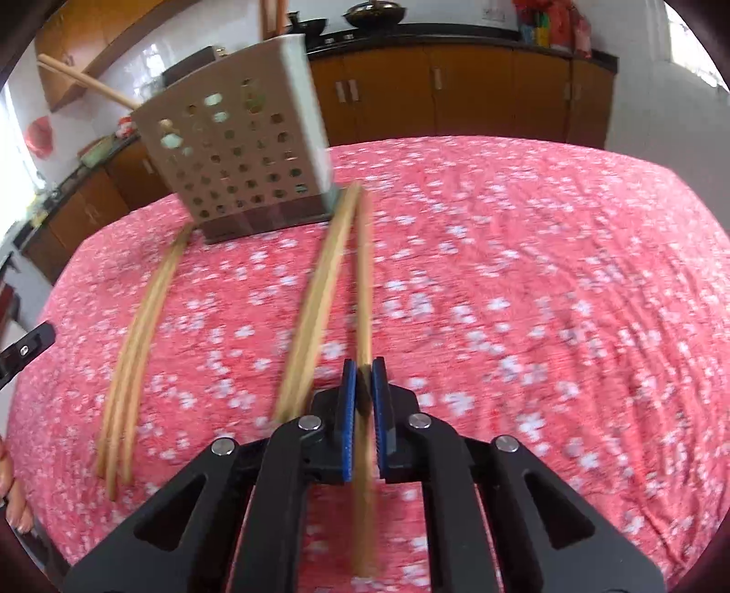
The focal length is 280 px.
The spot at column 243, row 266 or the single wooden chopstick at column 363, row 283, which one's closer? Return JSON. -> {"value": "single wooden chopstick at column 363, row 283"}
how far away is the spot at column 205, row 88 from the camera in this shot
Answer in m. Return JSON. -> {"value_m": 0.117}
Q: distance between the single wooden chopstick at column 363, row 283 and the spot at column 336, row 167? Answer in m. Return JSON. -> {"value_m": 0.166}
camera to the spot at column 336, row 167 distance pls
Answer in m. Return JSON. -> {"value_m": 0.268}
Distance from camera: which is greater, the spot at column 503, row 292 or the spot at column 249, row 205? Return JSON. -> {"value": "spot at column 249, row 205"}
